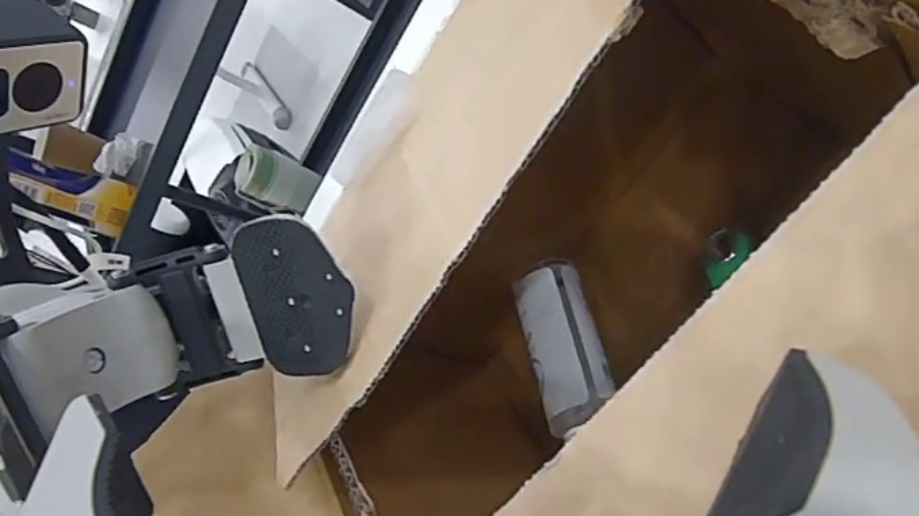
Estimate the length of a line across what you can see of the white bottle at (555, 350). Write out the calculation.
True size ≈ 3.8 cm
Opposite edges: (530, 358), (599, 339)
Size in the image = √((599 − 530)² + (358 − 339)²) = 72 px
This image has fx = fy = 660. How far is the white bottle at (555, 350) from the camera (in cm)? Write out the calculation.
Distance from the camera = focal length × true size ÷ size in the image = 660 × 3.8 ÷ 72 = 34.8 cm
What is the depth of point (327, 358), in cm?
23.8
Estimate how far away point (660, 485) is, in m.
0.156
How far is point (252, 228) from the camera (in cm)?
22.6
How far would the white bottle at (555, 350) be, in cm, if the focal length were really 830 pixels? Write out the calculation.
Distance from the camera = focal length × true size ÷ size in the image = 830 × 3.8 ÷ 72 = 43.8 cm
